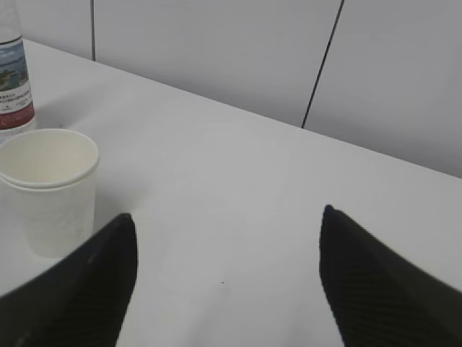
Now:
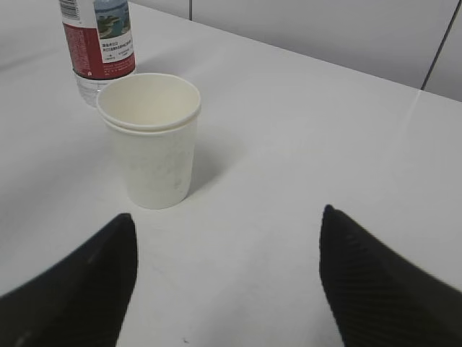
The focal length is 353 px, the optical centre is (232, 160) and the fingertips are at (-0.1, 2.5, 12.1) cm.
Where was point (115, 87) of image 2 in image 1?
[14, 145]
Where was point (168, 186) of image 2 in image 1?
[70, 235]
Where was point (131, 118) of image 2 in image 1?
[31, 177]
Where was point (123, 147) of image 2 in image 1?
[24, 204]
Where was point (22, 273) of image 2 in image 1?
out of view
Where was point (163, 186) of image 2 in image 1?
[65, 235]
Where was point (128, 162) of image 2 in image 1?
[29, 217]
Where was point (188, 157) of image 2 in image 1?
[90, 206]
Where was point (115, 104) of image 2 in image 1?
[15, 161]
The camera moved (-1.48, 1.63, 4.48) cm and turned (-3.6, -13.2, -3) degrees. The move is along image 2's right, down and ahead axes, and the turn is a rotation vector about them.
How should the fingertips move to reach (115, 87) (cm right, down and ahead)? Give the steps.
In image 1: (14, 145)
Lens distortion: small
With the camera's turn undone = (14, 145) rotated by (3.6, 13.2, 3) degrees = (115, 117)
Disparity in y = 117 - 87 = 30 px
Pixels from centre = 117 - 160 = -43 px
Depth = (focal length * move down - pixels from centre * move ahead) / disparity = (353 * 1.63 - (-43) * 4.48) / 30 = (575.39 - (-192.64)) / 30 = 768.03 / 30 = 25.6 cm
Right of the camera = (x - centre x) * depth / focal length = (115 - 232) * 25.6 / 353 = -8.5 cm
Down from the camera = (y - centre y) * depth / focal length = (87 - 160) * 25.6 / 353 = -5.3 cm
From the fingertips = (right, down, depth) - fingertips = (-8.5, -5.3, 25.6) - (-0.1, 2.5, 12.1) = (-8.4, -7.8, 13.5) cm
Is that point where the fingertips would close? no
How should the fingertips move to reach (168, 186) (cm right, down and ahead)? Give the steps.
In image 1: (70, 235)
Lens distortion: small, but the shift is too small to rely on once the turn is undone
Depth by eye ~ 27.5 cm
Right of the camera = (x - centre x) * depth / focal length = (168 - 232) * 27.5 / 353 = -5.0 cm
Down from the camera = (y - centre y) * depth / focal length = (186 - 160) * 27.5 / 353 = 2.0 cm
From the fingertips = (right, down, depth) - fingertips = (-5.0, 2.0, 27.5) - (-0.1, 2.5, 12.1) = (-4.9, -0.5, 15.4) cm
Is that point where the fingertips would close? no
